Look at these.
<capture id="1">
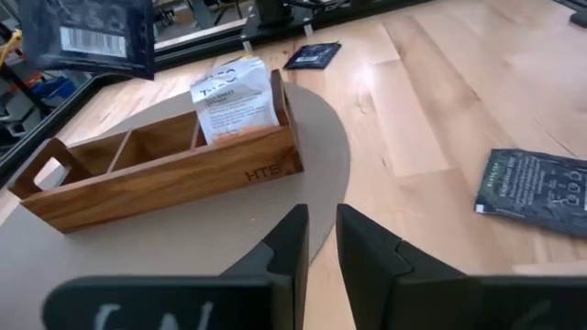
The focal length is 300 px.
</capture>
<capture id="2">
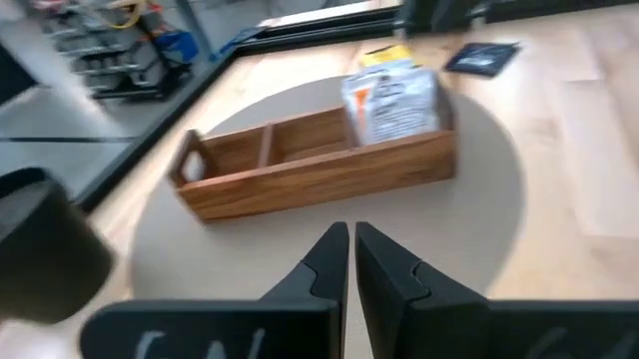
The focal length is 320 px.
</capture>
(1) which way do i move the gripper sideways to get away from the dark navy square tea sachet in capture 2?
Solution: left
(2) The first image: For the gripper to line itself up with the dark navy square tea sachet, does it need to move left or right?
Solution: left
